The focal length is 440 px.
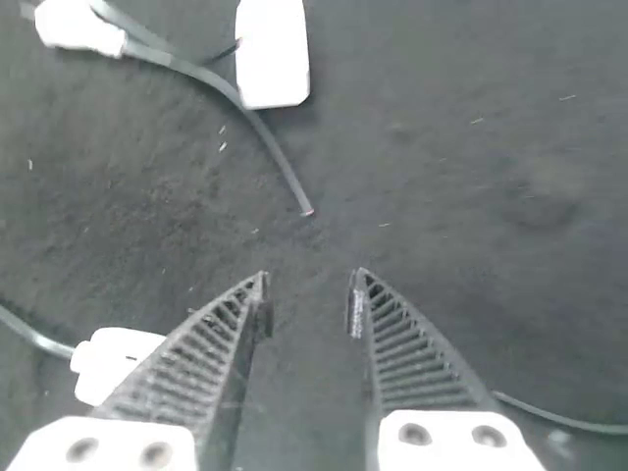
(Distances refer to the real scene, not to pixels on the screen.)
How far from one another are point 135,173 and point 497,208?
0.168 metres

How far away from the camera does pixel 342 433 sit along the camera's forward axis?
18.2 cm

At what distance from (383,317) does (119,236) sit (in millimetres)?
140

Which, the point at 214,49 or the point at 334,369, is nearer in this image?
the point at 334,369

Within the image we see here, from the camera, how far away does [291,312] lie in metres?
0.194

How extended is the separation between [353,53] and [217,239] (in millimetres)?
115

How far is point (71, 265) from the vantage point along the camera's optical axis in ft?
0.657

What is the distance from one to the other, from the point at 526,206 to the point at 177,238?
0.159 m

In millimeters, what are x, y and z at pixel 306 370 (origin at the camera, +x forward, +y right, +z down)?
(188, -1, 59)

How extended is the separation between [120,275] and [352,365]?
0.110 m

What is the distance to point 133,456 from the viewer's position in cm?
7.2

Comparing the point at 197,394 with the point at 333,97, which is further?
the point at 333,97

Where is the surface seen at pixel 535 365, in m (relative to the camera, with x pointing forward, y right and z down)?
(0.187, 0.095, 0.057)

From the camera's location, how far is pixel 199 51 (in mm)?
224

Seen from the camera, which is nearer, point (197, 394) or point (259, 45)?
point (197, 394)

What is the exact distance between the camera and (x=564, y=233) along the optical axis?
0.200m

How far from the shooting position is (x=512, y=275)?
196 mm

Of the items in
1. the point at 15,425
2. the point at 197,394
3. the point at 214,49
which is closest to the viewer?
the point at 197,394

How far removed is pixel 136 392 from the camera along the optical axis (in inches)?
3.41

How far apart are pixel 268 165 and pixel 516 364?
0.456ft

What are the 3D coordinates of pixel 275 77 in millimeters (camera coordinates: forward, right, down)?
(201, -15, -69)

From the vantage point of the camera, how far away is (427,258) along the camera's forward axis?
19.9 centimetres

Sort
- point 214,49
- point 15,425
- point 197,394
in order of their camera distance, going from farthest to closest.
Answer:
point 214,49, point 15,425, point 197,394
